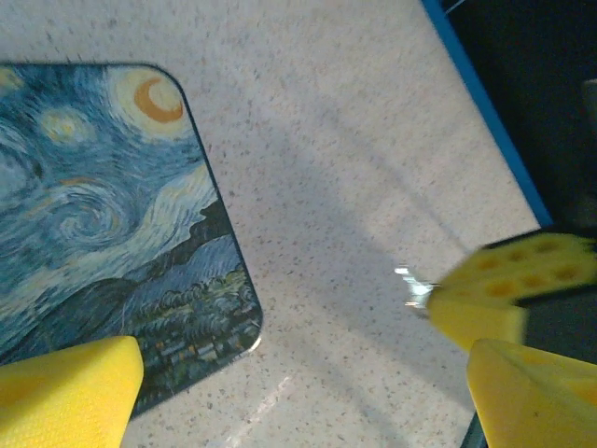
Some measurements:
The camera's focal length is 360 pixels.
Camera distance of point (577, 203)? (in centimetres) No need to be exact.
~53 cm
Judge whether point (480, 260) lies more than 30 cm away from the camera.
nope
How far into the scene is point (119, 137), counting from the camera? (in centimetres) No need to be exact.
~14 cm
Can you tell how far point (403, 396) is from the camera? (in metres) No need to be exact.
~0.29 m
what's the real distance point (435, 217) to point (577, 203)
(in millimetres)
~318 mm
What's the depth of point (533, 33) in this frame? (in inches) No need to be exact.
~18 in
